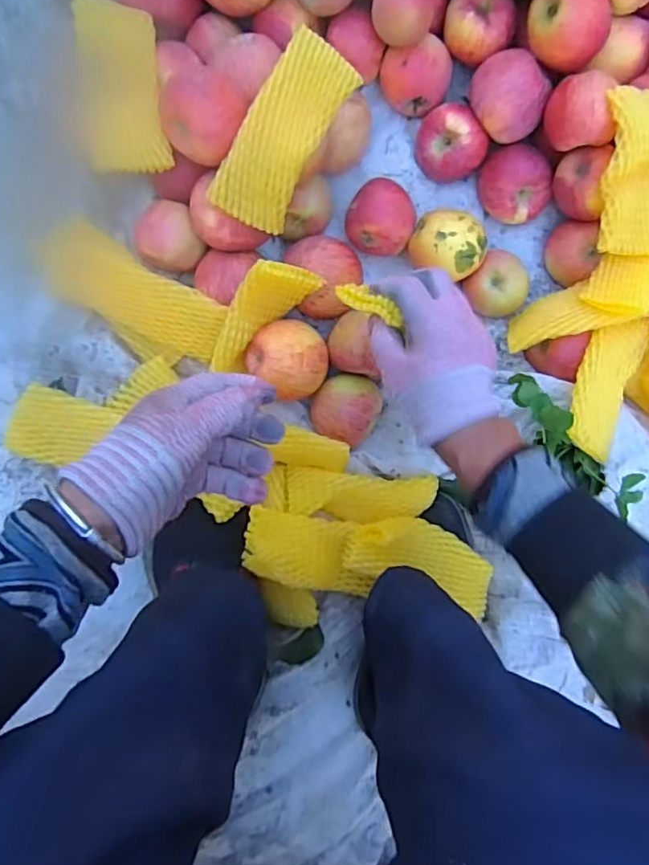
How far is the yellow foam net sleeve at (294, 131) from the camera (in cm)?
47.4
